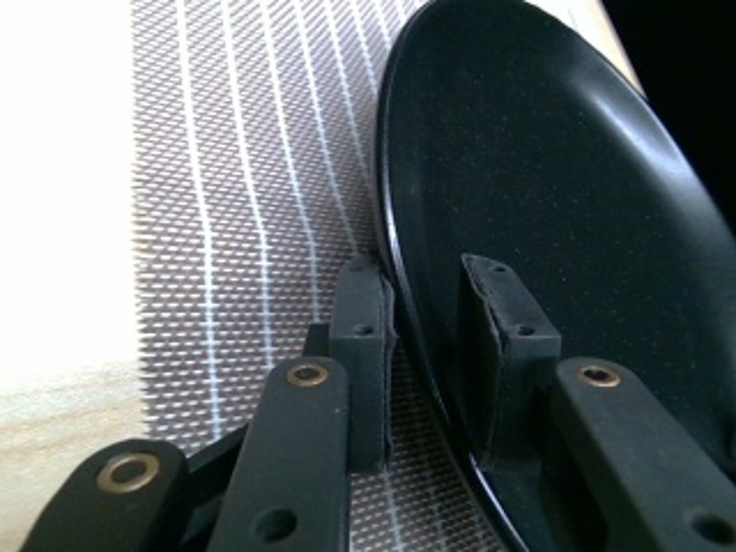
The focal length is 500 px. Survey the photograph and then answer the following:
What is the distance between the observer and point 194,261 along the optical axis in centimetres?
10.8

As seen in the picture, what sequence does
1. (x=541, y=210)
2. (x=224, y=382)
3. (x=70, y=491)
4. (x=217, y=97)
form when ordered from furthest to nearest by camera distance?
(x=541, y=210)
(x=217, y=97)
(x=224, y=382)
(x=70, y=491)

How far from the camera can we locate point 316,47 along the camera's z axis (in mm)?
160

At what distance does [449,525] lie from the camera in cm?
12.1

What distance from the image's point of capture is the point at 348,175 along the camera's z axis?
5.75 inches

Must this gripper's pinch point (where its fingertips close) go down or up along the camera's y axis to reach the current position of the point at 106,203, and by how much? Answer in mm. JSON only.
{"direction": "up", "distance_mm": 22}

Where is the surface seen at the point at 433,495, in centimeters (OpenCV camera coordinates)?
(1.6, 5.4, 12.2)

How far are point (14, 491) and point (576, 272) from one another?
18.5cm

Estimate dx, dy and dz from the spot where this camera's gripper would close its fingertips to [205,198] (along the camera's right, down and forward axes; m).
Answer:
(-0.050, -0.025, 0.002)

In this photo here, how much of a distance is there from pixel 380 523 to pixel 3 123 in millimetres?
112

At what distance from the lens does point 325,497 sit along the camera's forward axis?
50 mm

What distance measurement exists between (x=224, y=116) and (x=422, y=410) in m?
0.088

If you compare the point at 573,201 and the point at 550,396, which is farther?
the point at 573,201

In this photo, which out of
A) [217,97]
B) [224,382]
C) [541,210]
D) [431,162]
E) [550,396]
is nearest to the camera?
[550,396]

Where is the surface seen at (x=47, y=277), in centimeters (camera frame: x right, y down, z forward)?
(-5.7, 0.0, 9.0)

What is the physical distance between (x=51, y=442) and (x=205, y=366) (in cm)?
2.8

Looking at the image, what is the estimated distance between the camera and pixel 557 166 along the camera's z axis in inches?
8.37

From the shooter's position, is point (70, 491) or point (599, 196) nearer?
point (70, 491)

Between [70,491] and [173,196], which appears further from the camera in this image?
[173,196]

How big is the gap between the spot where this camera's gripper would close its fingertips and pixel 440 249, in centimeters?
3.6

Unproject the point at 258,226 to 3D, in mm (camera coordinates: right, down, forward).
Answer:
(-26, -12, 121)

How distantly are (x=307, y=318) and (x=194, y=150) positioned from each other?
0.156 feet

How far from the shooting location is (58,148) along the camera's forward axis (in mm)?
100

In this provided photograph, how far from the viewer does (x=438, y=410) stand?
8.7 cm

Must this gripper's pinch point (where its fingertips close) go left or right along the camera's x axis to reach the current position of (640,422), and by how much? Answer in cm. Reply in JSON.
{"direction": "right", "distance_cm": 2.0}

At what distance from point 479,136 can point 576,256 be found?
0.208 feet

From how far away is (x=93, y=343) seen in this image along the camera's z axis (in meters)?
0.091
